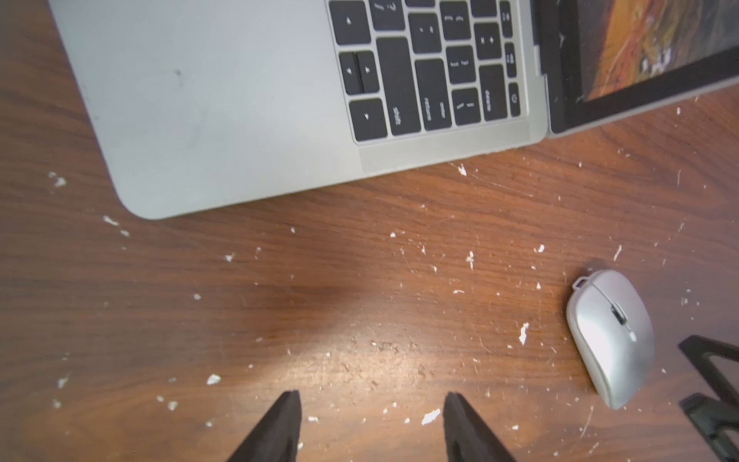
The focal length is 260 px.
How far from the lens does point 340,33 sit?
126 mm

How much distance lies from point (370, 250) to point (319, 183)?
0.149 feet

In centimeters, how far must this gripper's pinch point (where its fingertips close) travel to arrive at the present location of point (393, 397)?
7.5

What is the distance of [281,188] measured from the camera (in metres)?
0.120

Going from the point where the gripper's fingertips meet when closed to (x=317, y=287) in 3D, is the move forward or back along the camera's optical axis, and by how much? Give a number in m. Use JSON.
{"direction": "forward", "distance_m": 0.042}

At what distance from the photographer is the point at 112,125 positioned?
0.097 metres

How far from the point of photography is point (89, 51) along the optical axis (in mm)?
94

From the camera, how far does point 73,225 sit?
10.0 cm

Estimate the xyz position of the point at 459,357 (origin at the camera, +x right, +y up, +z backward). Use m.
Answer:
(0.061, -0.072, -0.176)

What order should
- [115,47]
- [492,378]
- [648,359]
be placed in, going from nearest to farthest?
[115,47] → [492,378] → [648,359]

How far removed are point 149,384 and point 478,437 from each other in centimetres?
13.1

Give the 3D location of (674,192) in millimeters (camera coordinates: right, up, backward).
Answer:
(322, 52, -273)

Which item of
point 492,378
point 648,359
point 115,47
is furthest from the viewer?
point 648,359

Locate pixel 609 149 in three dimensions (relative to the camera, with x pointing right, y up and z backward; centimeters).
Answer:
(20.9, 7.7, -22.6)

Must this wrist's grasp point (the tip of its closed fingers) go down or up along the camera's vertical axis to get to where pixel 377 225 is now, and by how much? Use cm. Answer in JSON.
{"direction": "up", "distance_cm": 6.0}

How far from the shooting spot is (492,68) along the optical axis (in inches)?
5.92

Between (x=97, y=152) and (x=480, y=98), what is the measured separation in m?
0.185

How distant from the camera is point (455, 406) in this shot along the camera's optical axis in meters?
0.083

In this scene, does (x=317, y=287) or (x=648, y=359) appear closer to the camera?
(x=317, y=287)

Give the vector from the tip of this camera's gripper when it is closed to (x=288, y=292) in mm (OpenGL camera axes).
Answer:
(-41, 27, -36)

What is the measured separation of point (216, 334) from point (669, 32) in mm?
242

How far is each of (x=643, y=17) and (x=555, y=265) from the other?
147 mm

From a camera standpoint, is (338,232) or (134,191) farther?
(338,232)

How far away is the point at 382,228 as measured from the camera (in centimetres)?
15.0

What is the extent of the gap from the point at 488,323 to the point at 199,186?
18.9 centimetres

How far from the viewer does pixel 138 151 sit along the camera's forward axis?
0.328 feet

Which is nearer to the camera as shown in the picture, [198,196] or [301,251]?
[198,196]
